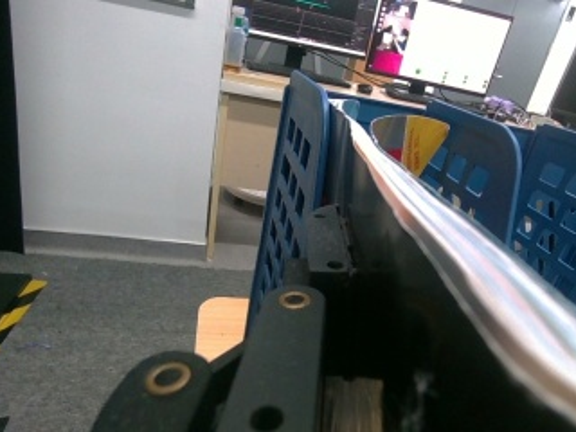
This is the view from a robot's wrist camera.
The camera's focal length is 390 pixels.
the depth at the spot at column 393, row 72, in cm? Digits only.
175.0
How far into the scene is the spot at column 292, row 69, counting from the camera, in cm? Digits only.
175.6
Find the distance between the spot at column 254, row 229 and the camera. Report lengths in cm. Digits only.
189.5
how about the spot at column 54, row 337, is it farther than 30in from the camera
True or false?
True
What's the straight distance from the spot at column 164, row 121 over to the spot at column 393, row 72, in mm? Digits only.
1041
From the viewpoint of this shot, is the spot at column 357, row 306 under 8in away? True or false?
True
